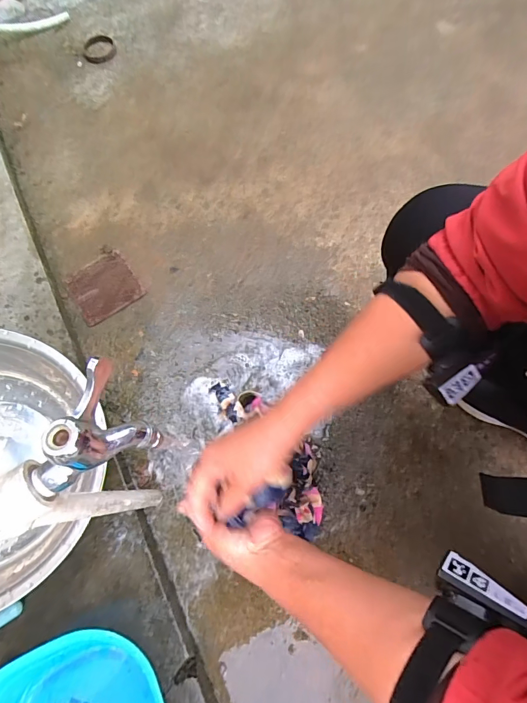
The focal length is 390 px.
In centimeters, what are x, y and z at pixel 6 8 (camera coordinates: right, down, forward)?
(-65.2, -86.8, 98.3)

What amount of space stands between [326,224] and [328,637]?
2.258ft

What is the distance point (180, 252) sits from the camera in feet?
2.573

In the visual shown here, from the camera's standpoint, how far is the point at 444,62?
35.38 inches

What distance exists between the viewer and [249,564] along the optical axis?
1.266 feet

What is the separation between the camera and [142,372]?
0.706 meters

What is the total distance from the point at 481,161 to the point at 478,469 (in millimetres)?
634

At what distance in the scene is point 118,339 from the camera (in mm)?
726

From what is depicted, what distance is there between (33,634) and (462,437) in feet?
2.290

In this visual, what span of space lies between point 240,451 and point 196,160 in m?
0.728

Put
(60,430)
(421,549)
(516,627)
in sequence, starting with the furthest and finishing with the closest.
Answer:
(421,549) → (516,627) → (60,430)

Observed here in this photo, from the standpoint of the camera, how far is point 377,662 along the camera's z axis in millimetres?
288

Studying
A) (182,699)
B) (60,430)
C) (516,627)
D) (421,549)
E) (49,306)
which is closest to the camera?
(60,430)

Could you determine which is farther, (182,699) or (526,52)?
(526,52)

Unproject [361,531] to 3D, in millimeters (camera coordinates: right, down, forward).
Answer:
(156, 285, 615)

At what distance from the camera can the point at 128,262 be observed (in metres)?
0.772

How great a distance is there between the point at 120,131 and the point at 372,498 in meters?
0.938

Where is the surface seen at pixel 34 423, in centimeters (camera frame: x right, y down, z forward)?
(-36.2, 11.4, 61.3)

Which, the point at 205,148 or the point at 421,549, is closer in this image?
the point at 421,549

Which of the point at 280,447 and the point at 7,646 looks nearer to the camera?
the point at 280,447

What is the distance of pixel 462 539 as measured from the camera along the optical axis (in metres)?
0.616

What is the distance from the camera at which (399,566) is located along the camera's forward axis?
59.2cm

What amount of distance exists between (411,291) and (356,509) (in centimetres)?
42.5
